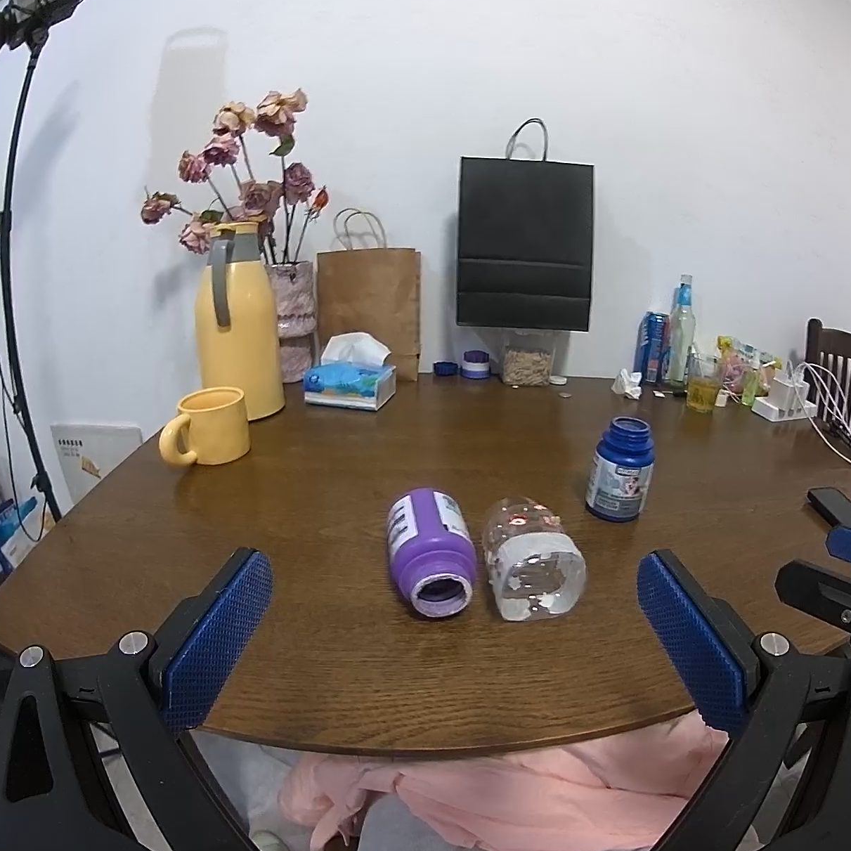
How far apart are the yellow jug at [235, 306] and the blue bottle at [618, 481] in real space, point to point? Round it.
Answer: 55 centimeters
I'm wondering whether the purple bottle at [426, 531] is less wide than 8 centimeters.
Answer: Yes
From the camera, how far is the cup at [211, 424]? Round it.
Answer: 48 centimeters
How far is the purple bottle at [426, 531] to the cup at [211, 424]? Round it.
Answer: 34 centimeters
